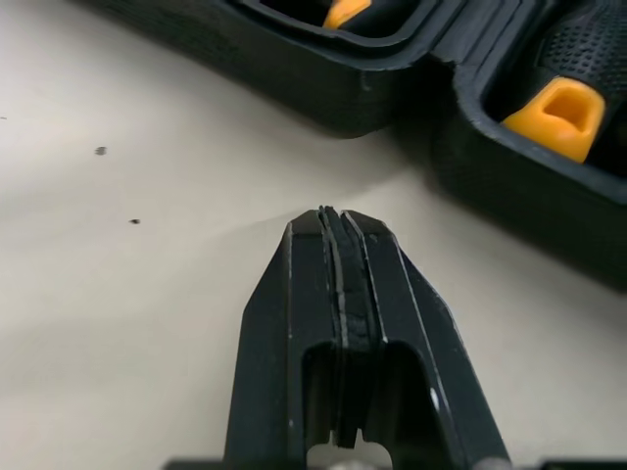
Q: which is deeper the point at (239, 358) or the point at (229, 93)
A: The point at (229, 93)
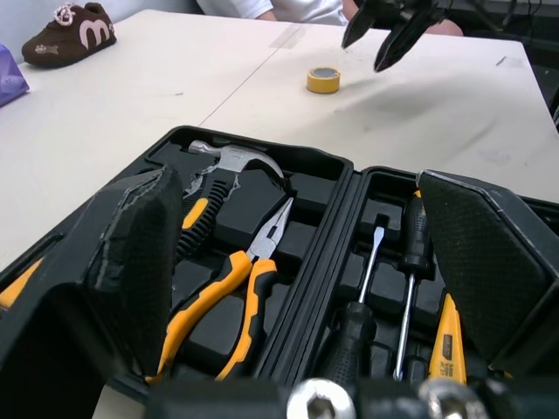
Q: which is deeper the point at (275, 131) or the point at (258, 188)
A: The point at (275, 131)
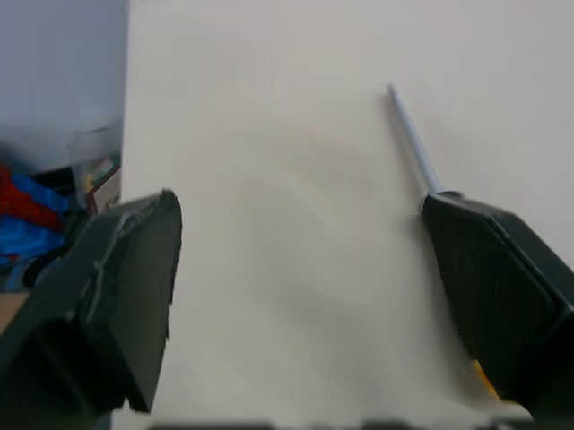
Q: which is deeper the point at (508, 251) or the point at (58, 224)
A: The point at (58, 224)
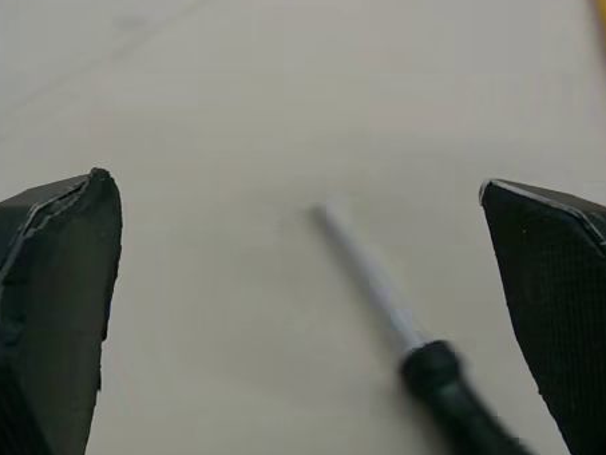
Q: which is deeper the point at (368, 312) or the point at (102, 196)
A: The point at (368, 312)
